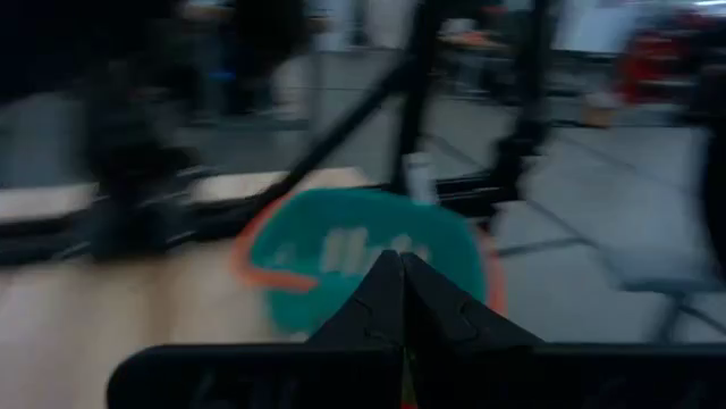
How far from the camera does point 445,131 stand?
3586mm

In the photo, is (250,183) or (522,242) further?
(522,242)

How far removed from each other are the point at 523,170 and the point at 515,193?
4.7 cm

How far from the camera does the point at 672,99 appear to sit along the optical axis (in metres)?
3.771

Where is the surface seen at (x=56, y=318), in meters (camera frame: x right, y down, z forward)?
(-0.298, 0.106, 0.349)

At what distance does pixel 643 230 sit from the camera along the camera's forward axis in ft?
7.554

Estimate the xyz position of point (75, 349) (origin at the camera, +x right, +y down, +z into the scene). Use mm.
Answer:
(-259, 126, 323)

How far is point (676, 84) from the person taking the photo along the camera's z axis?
371.9 cm

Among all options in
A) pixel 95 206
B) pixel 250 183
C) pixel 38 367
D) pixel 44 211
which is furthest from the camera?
pixel 250 183

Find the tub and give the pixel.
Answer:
[363,260]

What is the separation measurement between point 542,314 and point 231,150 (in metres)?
2.085

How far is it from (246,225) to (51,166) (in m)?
2.425

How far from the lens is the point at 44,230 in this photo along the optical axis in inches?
17.24

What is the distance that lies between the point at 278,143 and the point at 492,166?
2.226m

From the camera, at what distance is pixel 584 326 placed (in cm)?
157.6

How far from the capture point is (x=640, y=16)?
364.5cm

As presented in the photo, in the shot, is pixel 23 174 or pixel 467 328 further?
pixel 23 174

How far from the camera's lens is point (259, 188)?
2.032 ft
